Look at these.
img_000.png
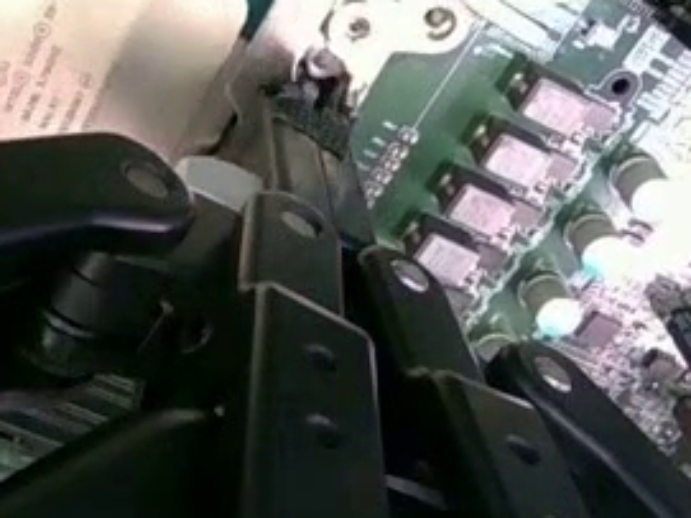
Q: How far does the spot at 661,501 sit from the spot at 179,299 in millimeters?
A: ~54 mm
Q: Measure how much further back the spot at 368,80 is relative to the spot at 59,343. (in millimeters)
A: ~50 mm
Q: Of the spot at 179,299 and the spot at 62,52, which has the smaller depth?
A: The spot at 179,299
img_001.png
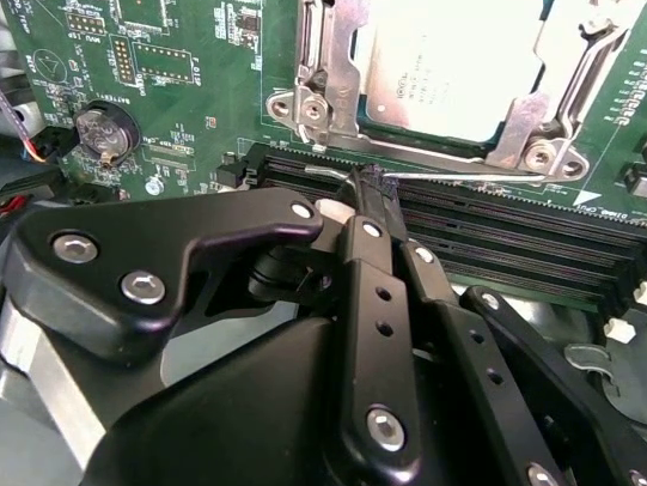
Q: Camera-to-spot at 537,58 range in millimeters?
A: ~118 mm
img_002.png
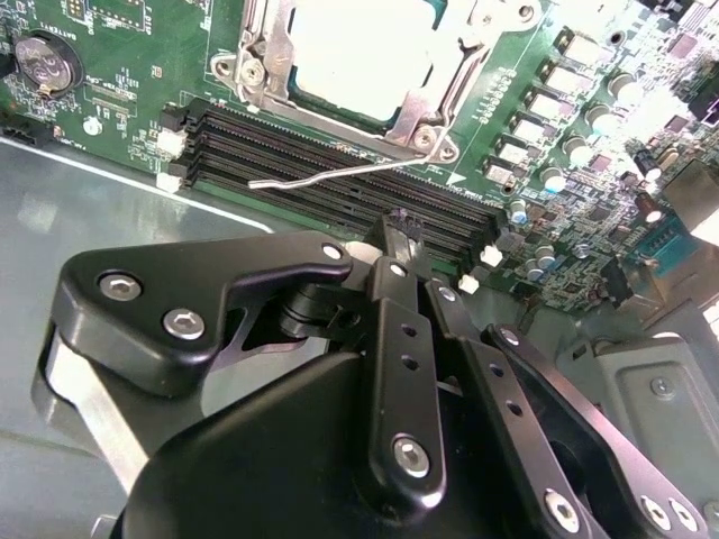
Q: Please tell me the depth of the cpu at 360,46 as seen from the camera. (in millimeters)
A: ~150 mm
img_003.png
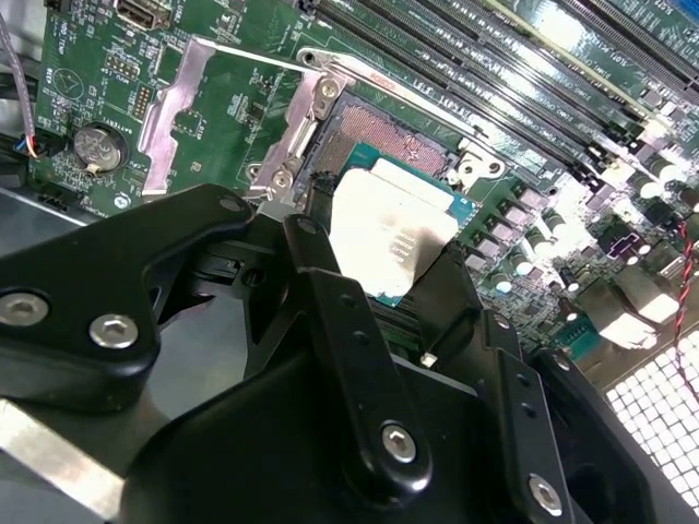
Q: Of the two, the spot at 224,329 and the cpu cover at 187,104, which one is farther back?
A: The spot at 224,329
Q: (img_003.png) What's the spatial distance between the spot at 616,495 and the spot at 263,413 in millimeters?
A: ~73 mm
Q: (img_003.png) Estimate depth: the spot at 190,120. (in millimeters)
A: ~188 mm
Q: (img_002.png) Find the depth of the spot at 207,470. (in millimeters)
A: ~57 mm
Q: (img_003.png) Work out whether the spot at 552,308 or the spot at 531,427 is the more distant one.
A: The spot at 552,308
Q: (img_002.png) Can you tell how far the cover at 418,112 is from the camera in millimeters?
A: ~165 mm
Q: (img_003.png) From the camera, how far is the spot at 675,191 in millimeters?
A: ~199 mm
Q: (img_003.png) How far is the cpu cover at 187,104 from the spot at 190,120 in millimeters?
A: ~56 mm
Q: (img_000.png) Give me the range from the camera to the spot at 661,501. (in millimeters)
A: ~108 mm
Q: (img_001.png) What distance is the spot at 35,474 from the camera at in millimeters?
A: ~134 mm
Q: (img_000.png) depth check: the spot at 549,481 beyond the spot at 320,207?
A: Nope
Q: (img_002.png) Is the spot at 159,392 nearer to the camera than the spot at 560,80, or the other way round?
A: The spot at 159,392
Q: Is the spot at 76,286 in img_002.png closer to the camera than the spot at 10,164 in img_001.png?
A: Yep
